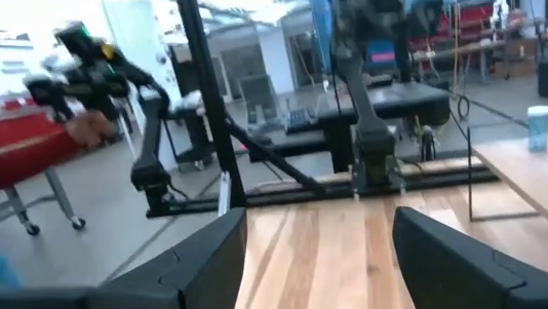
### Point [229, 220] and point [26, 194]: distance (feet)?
15.6 ft

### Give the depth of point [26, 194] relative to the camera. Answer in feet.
12.8 ft

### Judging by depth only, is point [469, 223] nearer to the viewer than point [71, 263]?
yes

